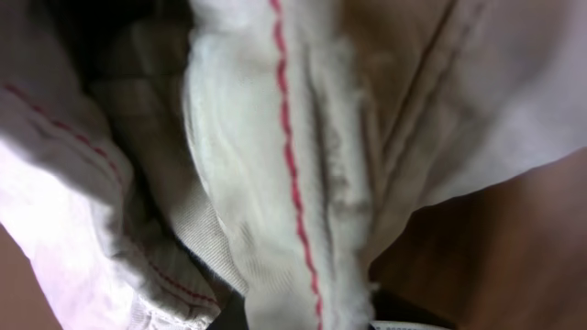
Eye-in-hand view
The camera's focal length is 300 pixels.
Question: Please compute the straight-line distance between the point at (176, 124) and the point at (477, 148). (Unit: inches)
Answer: The distance separating the point at (176, 124) and the point at (477, 148) is roughly 3.0 inches.

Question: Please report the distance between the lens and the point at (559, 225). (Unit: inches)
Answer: Seen from the camera, the point at (559, 225) lies at a depth of 3.1 inches.

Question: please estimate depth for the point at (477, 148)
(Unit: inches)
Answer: The estimated depth of the point at (477, 148) from the camera is 2.9 inches.

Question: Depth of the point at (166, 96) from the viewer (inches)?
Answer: The picture puts the point at (166, 96) at a depth of 3.0 inches.

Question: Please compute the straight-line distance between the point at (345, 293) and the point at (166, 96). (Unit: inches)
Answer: A string stretched from the point at (345, 293) to the point at (166, 96) would measure 2.5 inches.

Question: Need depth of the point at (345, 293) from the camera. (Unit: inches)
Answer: Seen from the camera, the point at (345, 293) lies at a depth of 2.4 inches.

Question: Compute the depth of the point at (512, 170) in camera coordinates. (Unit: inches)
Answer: The picture puts the point at (512, 170) at a depth of 3.0 inches.

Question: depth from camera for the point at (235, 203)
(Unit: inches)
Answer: The distance from the camera to the point at (235, 203) comes out to 2.6 inches.

